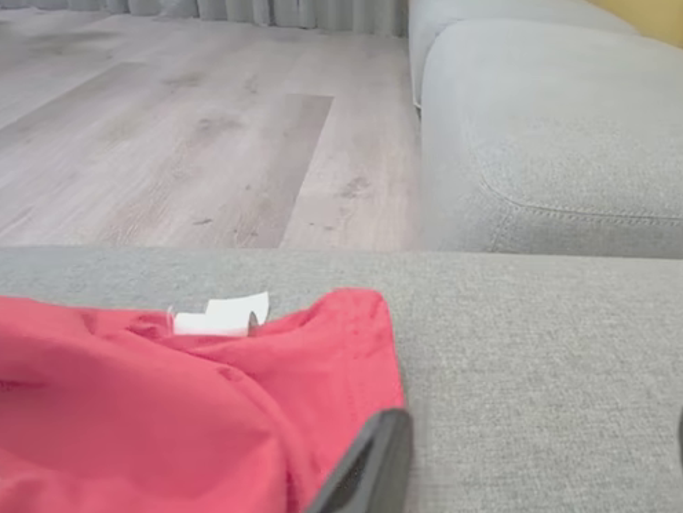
(1) the floor located at (3, 126) vs point (652, 246), which is further away
Format: JSON
Solution: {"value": "floor located at (3, 126)"}
(2) Could you figure out which of point (263, 44) and point (672, 498) is farther away? Format: JSON
Solution: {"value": "point (263, 44)"}
(3) Camera-to-point (674, 62) range? In cm, please. Format: JSON
Solution: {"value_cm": 108.4}
(4) Does the gap between the lens and point (674, 328) exceed 10 centimetres? Format: JSON
Solution: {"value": true}
(5) At what distance from the camera does point (372, 469) appear? In cm, please. Format: JSON
Solution: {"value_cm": 8.7}
